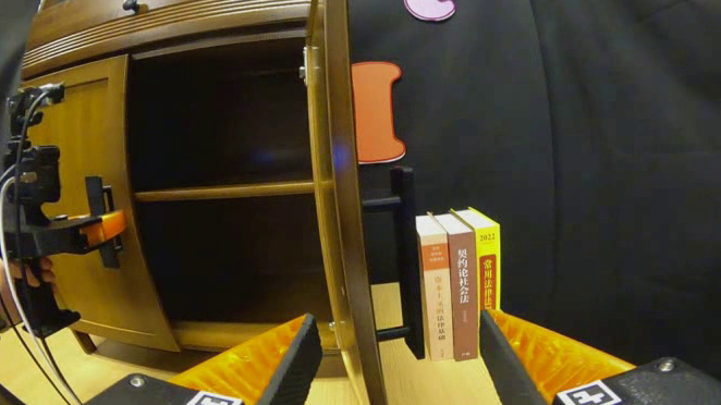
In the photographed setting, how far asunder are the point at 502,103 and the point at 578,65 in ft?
0.933

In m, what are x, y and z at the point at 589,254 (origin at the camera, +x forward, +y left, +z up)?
(0.898, -0.692, -0.208)

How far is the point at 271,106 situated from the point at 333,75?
63.6 cm

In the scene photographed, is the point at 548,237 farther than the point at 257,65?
Yes

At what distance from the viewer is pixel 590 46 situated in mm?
754

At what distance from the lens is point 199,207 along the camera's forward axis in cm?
78.0

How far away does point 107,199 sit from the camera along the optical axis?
0.423m

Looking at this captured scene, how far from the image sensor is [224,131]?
0.736 meters

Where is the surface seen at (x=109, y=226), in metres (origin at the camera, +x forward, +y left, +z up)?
(0.387, 0.343, -0.053)

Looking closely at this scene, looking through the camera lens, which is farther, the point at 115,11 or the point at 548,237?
the point at 548,237

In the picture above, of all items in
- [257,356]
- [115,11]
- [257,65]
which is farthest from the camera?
[257,65]

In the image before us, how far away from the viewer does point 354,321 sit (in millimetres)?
165

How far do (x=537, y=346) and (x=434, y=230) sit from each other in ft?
1.420

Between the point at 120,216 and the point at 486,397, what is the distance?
0.622m

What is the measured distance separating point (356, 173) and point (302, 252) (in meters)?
0.682

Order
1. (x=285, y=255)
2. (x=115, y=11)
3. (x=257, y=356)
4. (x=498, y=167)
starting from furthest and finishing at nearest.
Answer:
(x=498, y=167), (x=285, y=255), (x=115, y=11), (x=257, y=356)

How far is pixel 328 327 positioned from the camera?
0.538 metres

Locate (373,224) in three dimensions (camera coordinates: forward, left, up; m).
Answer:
(1.006, -0.035, -0.074)

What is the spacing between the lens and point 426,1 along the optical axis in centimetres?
89.7

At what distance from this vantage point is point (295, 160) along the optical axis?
0.753 meters

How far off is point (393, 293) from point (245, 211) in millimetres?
450

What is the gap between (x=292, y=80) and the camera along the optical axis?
71.5 cm

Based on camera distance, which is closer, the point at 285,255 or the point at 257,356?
the point at 257,356
